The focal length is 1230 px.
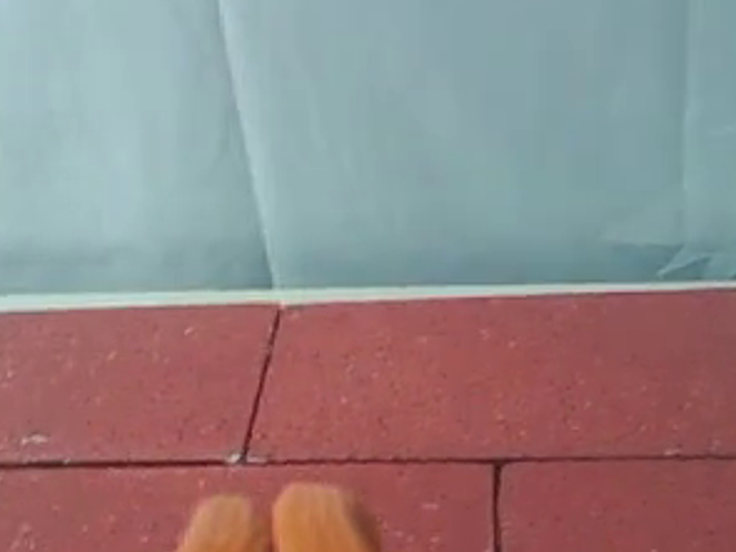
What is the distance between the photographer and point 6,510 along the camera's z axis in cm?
53.9

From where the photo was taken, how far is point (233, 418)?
0.57 meters

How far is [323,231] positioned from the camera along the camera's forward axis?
2.448 feet

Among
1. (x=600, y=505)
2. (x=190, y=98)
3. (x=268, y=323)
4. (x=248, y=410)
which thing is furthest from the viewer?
(x=190, y=98)

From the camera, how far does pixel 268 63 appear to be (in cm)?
68.2

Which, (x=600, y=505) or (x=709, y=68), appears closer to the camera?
(x=600, y=505)

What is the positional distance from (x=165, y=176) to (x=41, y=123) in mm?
81

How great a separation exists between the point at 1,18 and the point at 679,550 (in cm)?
46.2

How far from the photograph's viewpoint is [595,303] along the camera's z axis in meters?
0.61

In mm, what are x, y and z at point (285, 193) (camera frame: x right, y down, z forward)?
(-49, -49, 734)

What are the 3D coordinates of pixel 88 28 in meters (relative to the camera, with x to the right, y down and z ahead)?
(-0.158, -0.140, 0.685)

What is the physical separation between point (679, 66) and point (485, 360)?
0.640 feet

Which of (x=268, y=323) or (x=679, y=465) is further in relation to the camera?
(x=268, y=323)

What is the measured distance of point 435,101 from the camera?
684mm

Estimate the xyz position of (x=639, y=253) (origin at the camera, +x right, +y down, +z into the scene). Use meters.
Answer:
(0.157, -0.013, 0.726)

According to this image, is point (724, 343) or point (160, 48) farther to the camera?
point (160, 48)

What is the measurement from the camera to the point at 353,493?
0.53m

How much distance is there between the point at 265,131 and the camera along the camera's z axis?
2.328ft

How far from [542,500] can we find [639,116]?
253 mm

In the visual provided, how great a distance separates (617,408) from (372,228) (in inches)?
9.24

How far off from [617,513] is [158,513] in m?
0.19

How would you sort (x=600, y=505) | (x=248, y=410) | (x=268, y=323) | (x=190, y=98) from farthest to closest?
(x=190, y=98), (x=268, y=323), (x=248, y=410), (x=600, y=505)

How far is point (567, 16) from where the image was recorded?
0.64m
